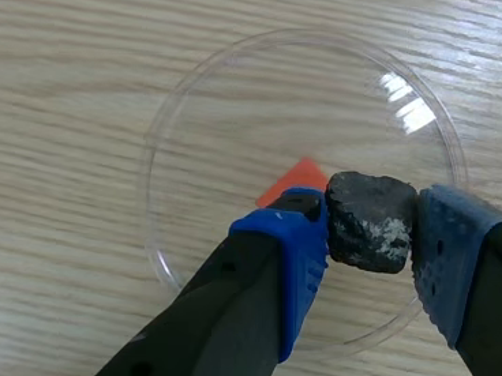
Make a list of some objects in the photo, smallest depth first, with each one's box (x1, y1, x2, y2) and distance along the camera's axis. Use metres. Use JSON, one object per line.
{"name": "clear plastic lid", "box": [142, 30, 467, 356], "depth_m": 0.159}
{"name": "red piece", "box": [255, 158, 329, 208], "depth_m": 0.160}

